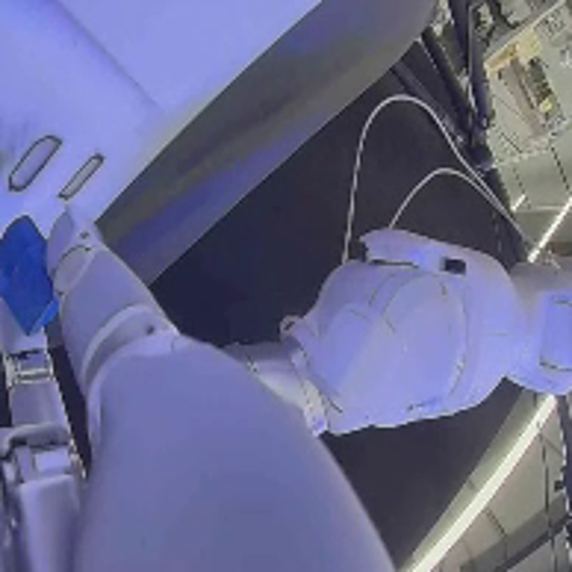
Taking depth into account, the surface at (364,464) and the surface at (225,110) are 1136 mm apart.
From where the picture was taken, the surface at (225,110) is about 258 mm away.
The segment joining the surface at (107,175) and the surface at (434,446) has a length of 1373 mm.
In camera coordinates, the surface at (207,45) has a depth of 166 mm.
As the crow flies, the surface at (207,45) to the surface at (302,1) is 67 mm.
